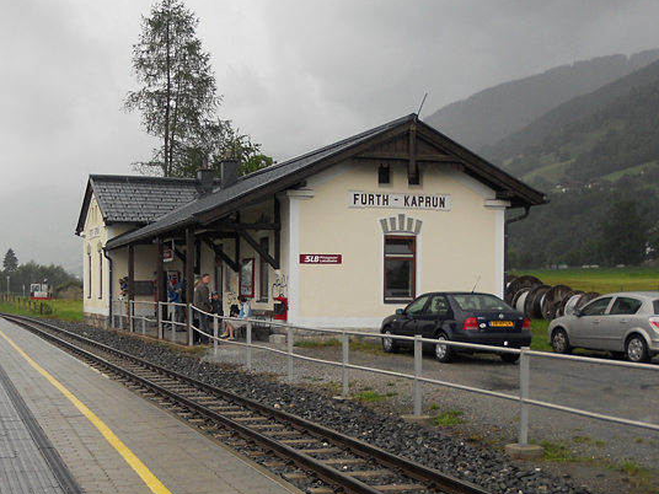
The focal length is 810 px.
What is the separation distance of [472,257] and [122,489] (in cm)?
1707

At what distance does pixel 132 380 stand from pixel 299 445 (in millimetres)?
6655

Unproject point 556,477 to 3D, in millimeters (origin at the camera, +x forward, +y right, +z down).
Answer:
(7234, 1971, 2025)

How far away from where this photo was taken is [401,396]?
36.3 feet

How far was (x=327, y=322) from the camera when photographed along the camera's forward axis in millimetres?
20759

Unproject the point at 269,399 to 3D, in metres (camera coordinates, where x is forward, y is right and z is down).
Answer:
(11.74, -0.87, 2.24)

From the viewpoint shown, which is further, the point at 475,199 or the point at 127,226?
the point at 127,226

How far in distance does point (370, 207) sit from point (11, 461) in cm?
1485

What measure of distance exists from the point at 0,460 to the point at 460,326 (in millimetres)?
10786

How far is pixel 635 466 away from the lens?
7000 mm

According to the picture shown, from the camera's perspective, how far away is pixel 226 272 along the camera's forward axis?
2600 cm

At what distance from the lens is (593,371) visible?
7.22 meters

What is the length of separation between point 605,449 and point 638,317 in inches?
379

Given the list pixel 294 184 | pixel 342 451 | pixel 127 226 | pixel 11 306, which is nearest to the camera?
pixel 342 451

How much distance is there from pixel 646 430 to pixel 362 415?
4286mm

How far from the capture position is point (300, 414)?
10.4 m

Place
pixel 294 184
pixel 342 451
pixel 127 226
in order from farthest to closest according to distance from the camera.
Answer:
pixel 127 226, pixel 294 184, pixel 342 451

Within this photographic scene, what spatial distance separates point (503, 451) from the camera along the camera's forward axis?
8297mm

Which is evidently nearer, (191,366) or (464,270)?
(191,366)

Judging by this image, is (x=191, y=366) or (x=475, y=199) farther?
(x=475, y=199)

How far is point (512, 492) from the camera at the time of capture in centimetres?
676

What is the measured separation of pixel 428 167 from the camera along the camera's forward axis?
2224 cm

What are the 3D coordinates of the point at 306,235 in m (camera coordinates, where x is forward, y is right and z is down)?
(20.71, -0.60, -0.27)
